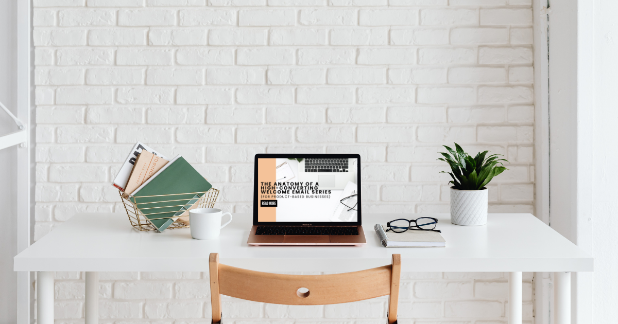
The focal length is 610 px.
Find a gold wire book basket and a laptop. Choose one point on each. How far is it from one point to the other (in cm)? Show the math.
Gold wire book basket: at (163, 208), depth ≈ 166.8 cm
Laptop: at (306, 200), depth ≈ 168.7 cm
Gap in the image plane ≈ 39.5 cm
Depth gap = 168.7 - 166.8 = 1.9 cm
Distance = √(gap in the image plane² + depth gap²) = √(39.5² + 1.9²) = 39.5 cm
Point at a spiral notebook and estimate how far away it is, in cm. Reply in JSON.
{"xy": [409, 238], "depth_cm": 157.6}
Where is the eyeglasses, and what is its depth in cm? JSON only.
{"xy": [409, 226], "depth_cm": 168.6}
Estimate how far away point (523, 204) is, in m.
2.148
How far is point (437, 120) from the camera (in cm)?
213.4
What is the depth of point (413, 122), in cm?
213.5
